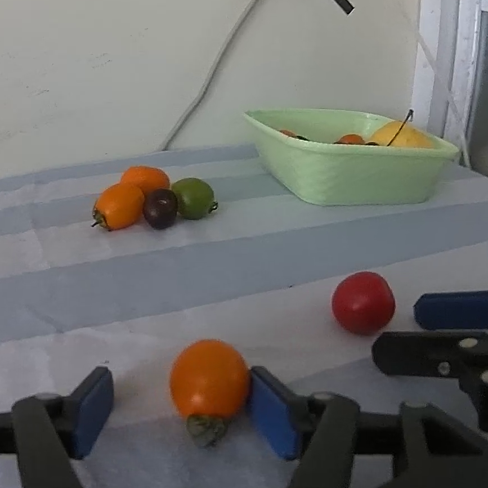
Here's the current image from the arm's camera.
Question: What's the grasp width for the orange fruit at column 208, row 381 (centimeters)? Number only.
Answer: 2.8

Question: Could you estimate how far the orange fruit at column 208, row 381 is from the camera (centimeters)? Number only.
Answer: 13.7

